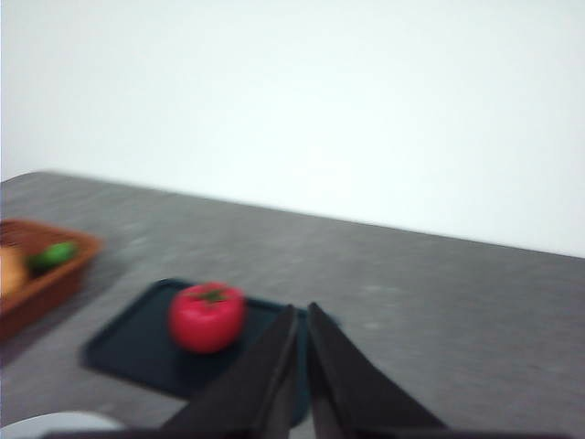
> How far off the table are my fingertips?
27.4 cm
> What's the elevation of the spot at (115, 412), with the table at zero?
0.0 cm
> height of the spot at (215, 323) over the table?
5.3 cm
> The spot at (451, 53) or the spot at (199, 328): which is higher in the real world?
the spot at (451, 53)
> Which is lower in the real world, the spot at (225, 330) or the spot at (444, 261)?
the spot at (444, 261)
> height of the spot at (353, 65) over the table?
27.0 cm
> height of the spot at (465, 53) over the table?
29.4 cm
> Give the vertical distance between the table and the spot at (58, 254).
6.9 cm
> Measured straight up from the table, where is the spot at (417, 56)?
28.8 cm
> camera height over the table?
35.8 cm
